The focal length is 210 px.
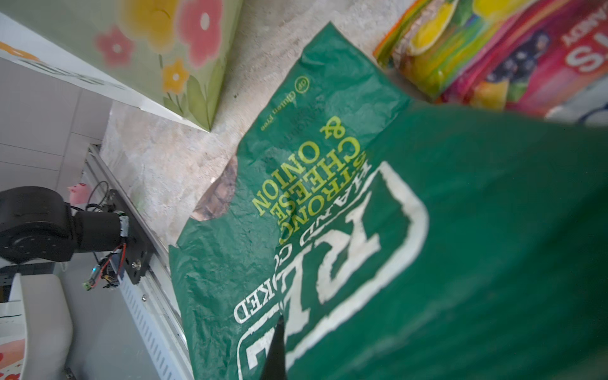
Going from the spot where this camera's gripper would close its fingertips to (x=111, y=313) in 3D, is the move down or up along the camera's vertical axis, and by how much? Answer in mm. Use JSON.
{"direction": "down", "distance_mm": 140}

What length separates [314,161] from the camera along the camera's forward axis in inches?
5.90

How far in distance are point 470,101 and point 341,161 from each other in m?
0.074

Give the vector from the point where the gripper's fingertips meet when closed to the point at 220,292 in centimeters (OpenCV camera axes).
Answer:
(-6.2, 2.1, 9.0)

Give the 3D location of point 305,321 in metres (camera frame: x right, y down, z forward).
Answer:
(0.005, 0.046, 0.089)

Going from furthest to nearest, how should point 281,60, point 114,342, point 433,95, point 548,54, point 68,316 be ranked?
point 68,316
point 114,342
point 281,60
point 433,95
point 548,54

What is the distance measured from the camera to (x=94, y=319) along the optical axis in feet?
1.431

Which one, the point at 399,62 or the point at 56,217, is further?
the point at 56,217

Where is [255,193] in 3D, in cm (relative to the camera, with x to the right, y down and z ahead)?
(-3.0, -0.8, 17.2)

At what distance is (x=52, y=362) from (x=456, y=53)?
819 mm

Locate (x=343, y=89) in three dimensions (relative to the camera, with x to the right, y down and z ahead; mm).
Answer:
(34, -74, 146)

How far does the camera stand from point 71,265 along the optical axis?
537 mm

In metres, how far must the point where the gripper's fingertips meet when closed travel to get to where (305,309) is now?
0.009

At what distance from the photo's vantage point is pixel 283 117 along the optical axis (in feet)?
0.539

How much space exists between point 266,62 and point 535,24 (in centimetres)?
21.4

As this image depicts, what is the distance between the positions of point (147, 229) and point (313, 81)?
0.344 meters

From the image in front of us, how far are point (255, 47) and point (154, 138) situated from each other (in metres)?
0.237

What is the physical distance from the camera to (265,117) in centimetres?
17.8

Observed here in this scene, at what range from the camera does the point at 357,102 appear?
14.2 cm

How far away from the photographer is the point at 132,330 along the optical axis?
34.9 centimetres

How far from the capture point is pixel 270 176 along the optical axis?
16.5 cm

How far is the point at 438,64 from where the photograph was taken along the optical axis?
12.5 cm

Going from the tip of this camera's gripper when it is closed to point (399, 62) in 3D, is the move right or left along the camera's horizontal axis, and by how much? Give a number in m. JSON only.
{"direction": "right", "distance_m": 0.074}

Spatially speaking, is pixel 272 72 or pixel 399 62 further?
pixel 272 72

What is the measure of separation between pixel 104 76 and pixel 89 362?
1.839 ft

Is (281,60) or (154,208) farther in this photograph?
(154,208)

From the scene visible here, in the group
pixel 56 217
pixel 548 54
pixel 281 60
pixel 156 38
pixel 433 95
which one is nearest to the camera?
pixel 548 54
